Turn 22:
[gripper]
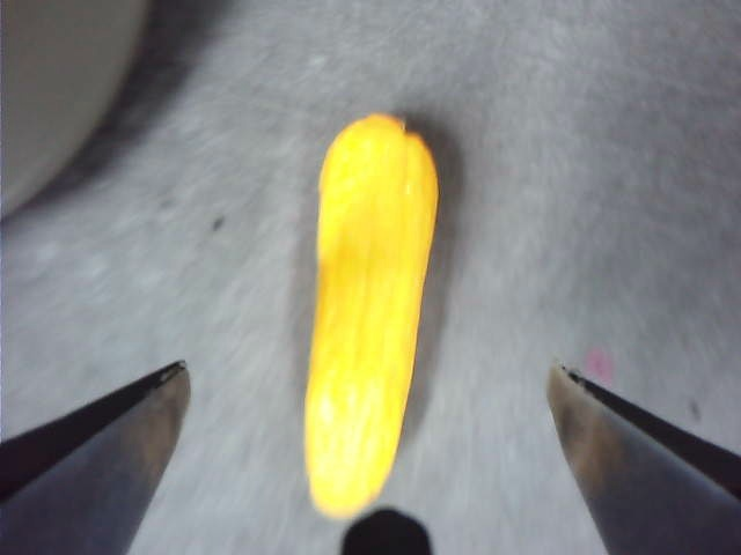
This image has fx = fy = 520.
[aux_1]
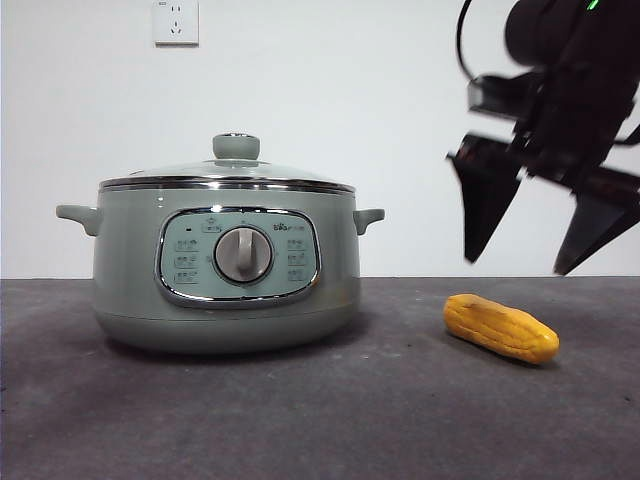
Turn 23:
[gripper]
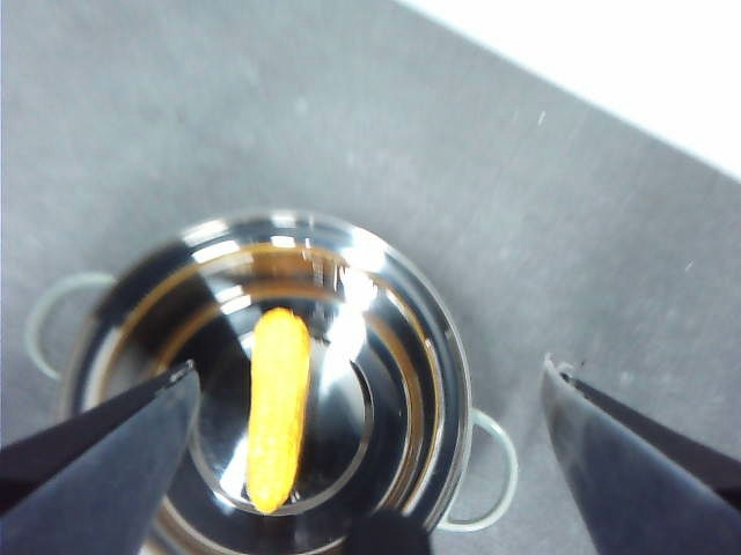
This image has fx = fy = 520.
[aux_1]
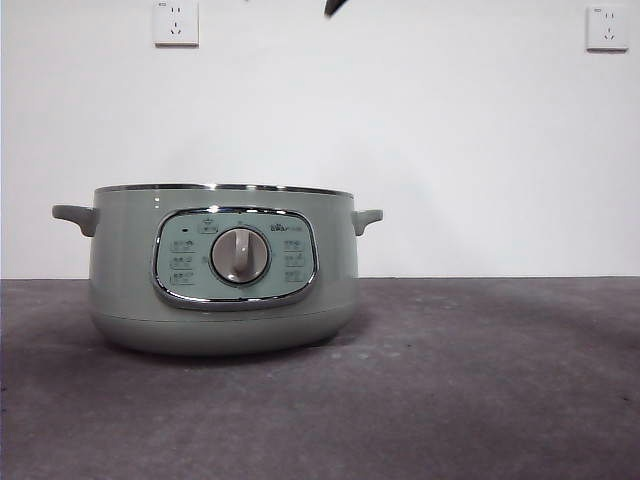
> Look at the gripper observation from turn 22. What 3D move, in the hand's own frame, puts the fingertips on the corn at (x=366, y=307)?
left by 4 mm / up by 1 mm / forward by 42 mm
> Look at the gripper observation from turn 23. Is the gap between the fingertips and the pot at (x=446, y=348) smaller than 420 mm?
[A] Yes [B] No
[A] Yes
